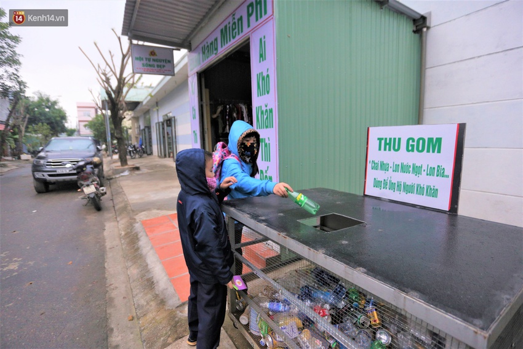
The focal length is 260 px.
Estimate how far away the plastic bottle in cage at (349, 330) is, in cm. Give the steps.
Edges: (339, 323), (356, 336)
Physical size ≈ 11.0 cm
Size in pixels = √((356 − 339)² + (336 − 323)²) = 21 px
Distance = focal length × physical size / size in pixels = 260 × 11.0 / 21 = 136.2 cm
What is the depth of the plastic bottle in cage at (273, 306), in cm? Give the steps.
Edges: (260, 306), (290, 307)
Physical size ≈ 19.7 cm
Size in pixels = √((290 − 260)² + (307 − 306)²) = 30 px
Distance = focal length × physical size / size in pixels = 260 × 19.7 / 30 = 170.7 cm
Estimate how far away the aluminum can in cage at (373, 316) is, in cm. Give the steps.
Edges: (369, 306), (377, 327)
Physical size ≈ 11.3 cm
Size in pixels = √((377 − 369)² + (327 − 306)²) = 22 px
Distance = focal length × physical size / size in pixels = 260 × 11.3 / 22 = 133.5 cm
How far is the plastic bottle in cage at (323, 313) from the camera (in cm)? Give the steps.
Edges: (313, 307), (331, 319)
Physical size ≈ 11.9 cm
Size in pixels = √((331 − 313)² + (319 − 307)²) = 22 px
Distance = focal length × physical size / size in pixels = 260 × 11.9 / 22 = 140.6 cm
